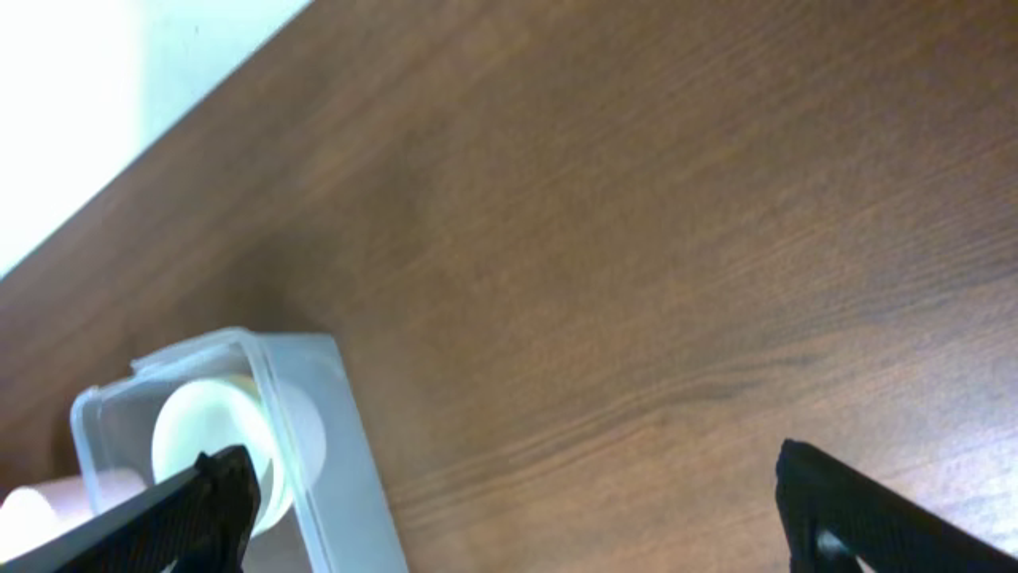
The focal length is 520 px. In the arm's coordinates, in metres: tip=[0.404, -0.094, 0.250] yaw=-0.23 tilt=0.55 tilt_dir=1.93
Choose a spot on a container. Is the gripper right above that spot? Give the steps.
Container: pixel (334, 534)
Spot straight below the gripper: (635, 347)
Gap right in the picture ≈ -0.184 m
Gap up in the picture ≈ -0.122 m
Picture right, in the arm's axes = (cos(yaw), sin(yaw)) = (cos(-0.23), sin(-0.23)) = (0.974, -0.228)
Picture up, in the arm's axes = (-sin(yaw), cos(yaw)) = (0.228, 0.974)
Move = gap right × picture right + gap up × picture up = -0.184 × (0.974, -0.228) + (-0.122) × (0.228, 0.974) = (-0.207, -0.077) m
Goal = tip + move = (0.404, -0.094) + (-0.207, -0.077) = (0.197, -0.171) m
Length of the move = √((-0.207)² + (-0.077)²) = 0.221 m
Lined up (within 0.02 m)? 0.221 ≥ 0.02, so no
